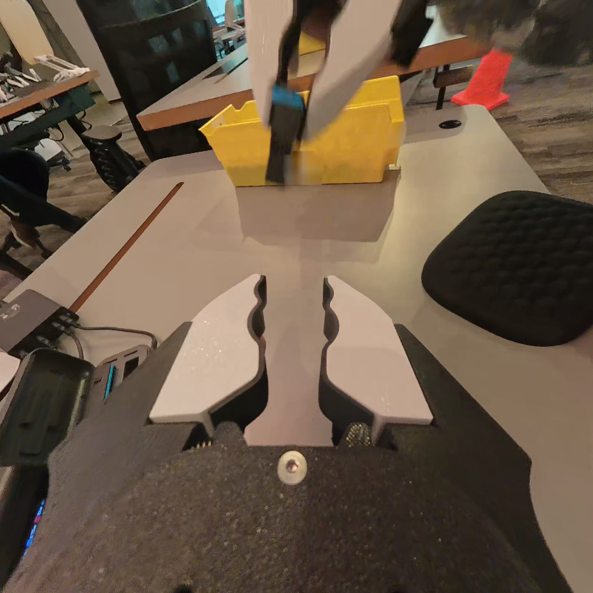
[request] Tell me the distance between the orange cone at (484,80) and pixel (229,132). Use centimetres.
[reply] 234.9 cm.
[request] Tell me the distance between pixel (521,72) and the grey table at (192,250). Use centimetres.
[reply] 330.0 cm.
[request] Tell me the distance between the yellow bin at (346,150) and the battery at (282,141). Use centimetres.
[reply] 27.2 cm.
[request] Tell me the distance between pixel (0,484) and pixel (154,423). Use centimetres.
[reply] 19.1 cm.
